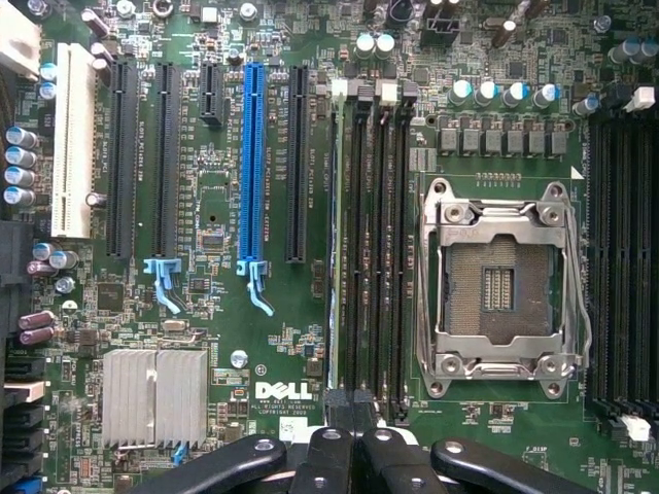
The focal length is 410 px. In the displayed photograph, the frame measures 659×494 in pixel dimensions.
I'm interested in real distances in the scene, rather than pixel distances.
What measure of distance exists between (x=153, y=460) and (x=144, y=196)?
0.125 meters

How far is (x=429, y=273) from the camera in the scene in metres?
0.190

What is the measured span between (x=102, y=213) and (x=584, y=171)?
0.232 metres

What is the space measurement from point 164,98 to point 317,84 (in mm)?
71

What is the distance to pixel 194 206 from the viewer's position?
0.192 metres

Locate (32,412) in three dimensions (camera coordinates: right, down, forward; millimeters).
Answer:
(-135, 73, 183)

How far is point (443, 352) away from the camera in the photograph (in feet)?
0.614

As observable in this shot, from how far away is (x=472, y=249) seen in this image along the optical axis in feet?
0.622

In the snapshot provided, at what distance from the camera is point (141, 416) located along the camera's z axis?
180 mm

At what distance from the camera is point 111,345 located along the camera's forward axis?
0.625 ft

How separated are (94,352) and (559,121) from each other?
24.8 centimetres

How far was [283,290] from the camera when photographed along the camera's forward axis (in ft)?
0.629

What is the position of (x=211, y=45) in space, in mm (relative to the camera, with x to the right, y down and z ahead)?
(-56, -98, 192)

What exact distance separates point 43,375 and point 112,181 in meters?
0.098

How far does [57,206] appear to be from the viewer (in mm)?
177

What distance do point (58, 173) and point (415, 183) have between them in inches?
6.36

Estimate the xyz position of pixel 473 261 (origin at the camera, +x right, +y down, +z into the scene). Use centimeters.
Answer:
(6.8, 0.5, 19.0)

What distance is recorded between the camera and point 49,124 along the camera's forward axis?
188mm
